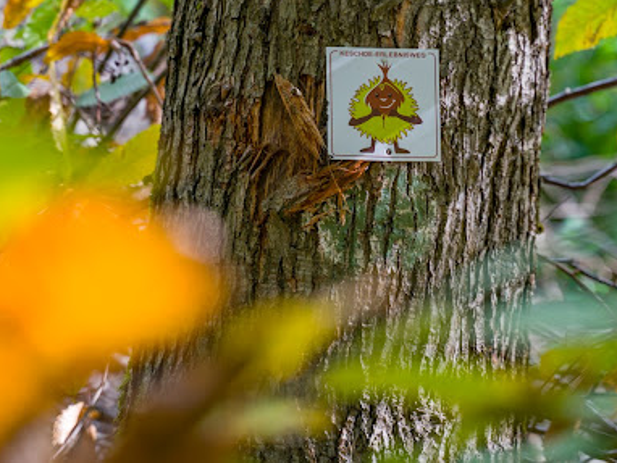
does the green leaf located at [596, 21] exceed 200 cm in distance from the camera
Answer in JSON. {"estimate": false}
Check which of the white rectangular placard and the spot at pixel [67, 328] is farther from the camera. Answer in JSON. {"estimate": "white rectangular placard"}
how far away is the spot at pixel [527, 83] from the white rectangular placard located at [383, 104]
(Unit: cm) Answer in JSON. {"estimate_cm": 13.9}
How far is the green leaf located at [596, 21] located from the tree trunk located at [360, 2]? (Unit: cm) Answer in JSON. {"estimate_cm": 38.8}
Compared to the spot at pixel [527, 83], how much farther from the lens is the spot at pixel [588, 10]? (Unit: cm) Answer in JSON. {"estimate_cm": 23.4}
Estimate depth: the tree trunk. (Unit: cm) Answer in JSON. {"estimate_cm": 78.0}
